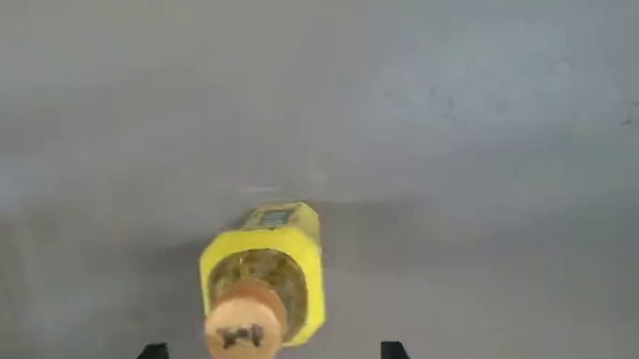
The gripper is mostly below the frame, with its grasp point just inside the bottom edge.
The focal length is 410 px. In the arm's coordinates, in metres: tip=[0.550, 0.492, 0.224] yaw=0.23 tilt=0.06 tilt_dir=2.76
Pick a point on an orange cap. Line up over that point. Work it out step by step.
Orange cap: at (246, 323)
Spot straight below the gripper: (278, 349)
Offset right in the image ≈ -0.011 m
Offset up in the image ≈ 0.012 m
Image right, in the arm's axes = (cos(yaw), sin(yaw)) = (cos(0.23), sin(0.23)) = (0.974, 0.228)
Image up, in the arm's axes = (-sin(yaw), cos(yaw)) = (-0.228, 0.974)
Move = offset right * image right + offset up * image up = -0.011 * (0.974, 0.228) + 0.012 * (-0.228, 0.974) = (-0.013, 0.009) m
Goal = tip + move = (0.550, 0.492) + (-0.013, 0.009) = (0.537, 0.501) m
Length of the move = sqrt((-0.013)^2 + 0.009^2) = 0.016 m
Already lined up (within 0.02 m)? 0.016 < 0.02, so yes
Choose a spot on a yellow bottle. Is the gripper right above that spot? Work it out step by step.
Yellow bottle: at (260, 268)
Spot straight below the gripper: (278, 349)
Offset right in the image ≈ -0.011 m
Offset up in the image ≈ 0.025 m
Image right, in the arm's axes = (cos(yaw), sin(yaw)) = (cos(0.23), sin(0.23)) = (0.974, 0.228)
Image up, in the arm's axes = (-sin(yaw), cos(yaw)) = (-0.228, 0.974)
Move = offset right * image right + offset up * image up = -0.011 * (0.974, 0.228) + 0.025 * (-0.228, 0.974) = (-0.016, 0.022) m
Goal = tip + move = (0.550, 0.492) + (-0.016, 0.022) = (0.534, 0.514) m
Length of the move = sqrt((-0.016)^2 + 0.022^2) = 0.027 m
Lined up (within 0.02 m)? 0.027 >= 0.02, so no
